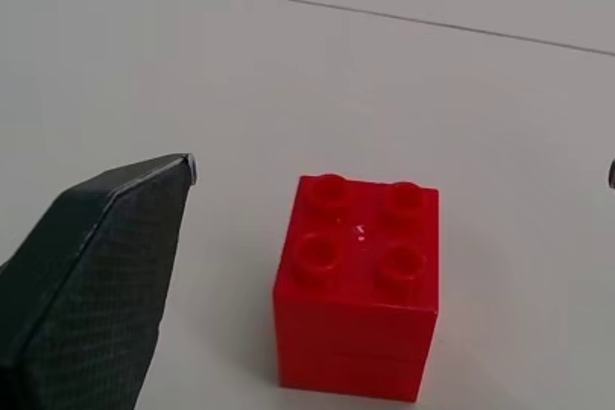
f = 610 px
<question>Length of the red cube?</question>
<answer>1.8 inches</answer>
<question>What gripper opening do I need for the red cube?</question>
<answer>1.2 inches</answer>
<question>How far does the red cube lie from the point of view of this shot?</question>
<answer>4.4 inches</answer>
